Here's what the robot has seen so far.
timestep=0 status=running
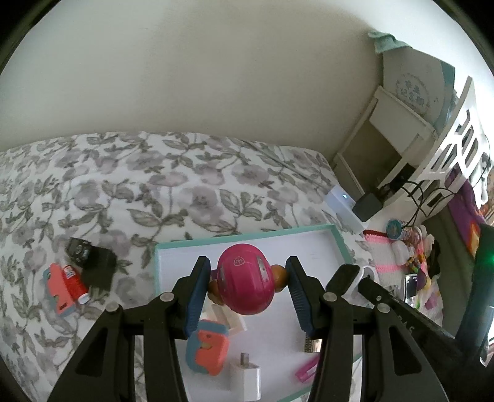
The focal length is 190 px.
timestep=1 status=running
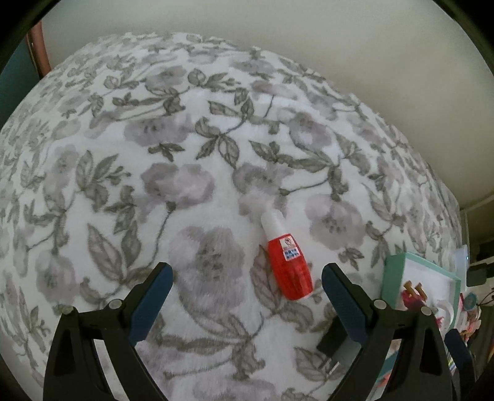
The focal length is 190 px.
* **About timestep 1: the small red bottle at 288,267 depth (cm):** 13.6
